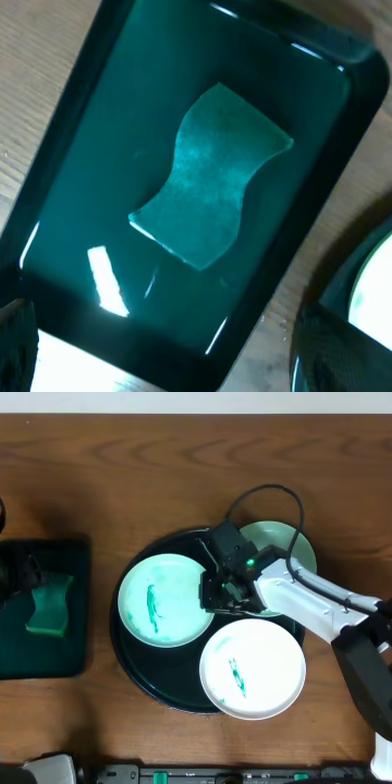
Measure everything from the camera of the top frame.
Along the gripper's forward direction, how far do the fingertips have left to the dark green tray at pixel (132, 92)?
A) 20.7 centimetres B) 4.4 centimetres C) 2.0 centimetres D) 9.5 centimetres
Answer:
A
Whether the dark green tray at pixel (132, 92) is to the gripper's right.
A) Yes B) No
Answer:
B
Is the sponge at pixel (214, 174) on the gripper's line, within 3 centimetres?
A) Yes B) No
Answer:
B
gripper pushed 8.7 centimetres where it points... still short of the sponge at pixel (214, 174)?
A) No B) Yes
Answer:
B
